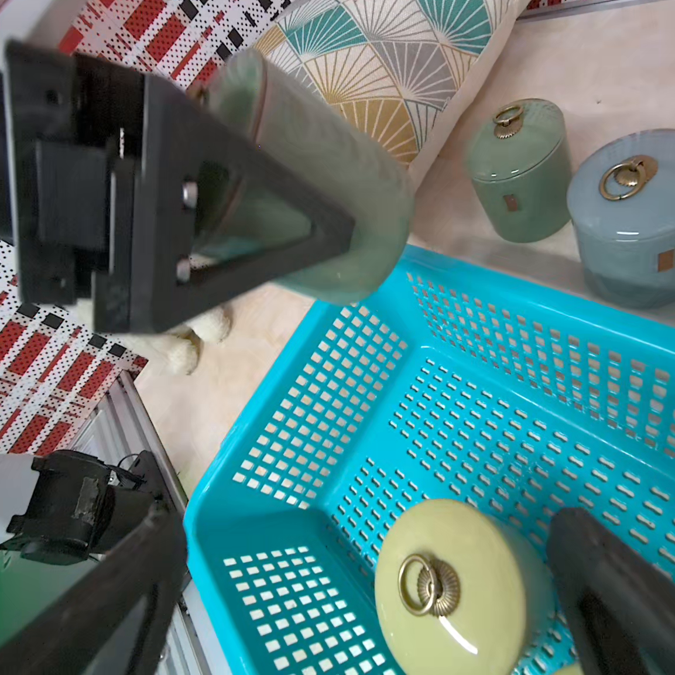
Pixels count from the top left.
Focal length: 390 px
[request] Tell me the along-axis distance from the gripper's tips to the tea canister located at (646, 186).
A. 45.4 centimetres
B. 11.5 centimetres
C. 28.7 centimetres
D. 18.2 centimetres
[reply] D
[request] Along the gripper's pointing direction, how far is the fingertip plane from the turquoise basket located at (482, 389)?
A. 29.8 centimetres
B. 20.7 centimetres
C. 42.7 centimetres
[reply] B
[request] Where's the green canister located at (517, 161) relative to you, gripper frame, all three ways?
A. left by 11.8 centimetres; down by 5.3 centimetres; forward by 26.3 centimetres
B. left by 11.8 centimetres; up by 5.3 centimetres; forward by 26.3 centimetres
C. right by 11.8 centimetres; down by 5.3 centimetres; forward by 26.3 centimetres
D. right by 11.8 centimetres; up by 5.3 centimetres; forward by 26.3 centimetres
[reply] D
[request] what sideways move puts the gripper in line with the turquoise basket?
A. right by 9.8 centimetres
B. left by 9.8 centimetres
[reply] A
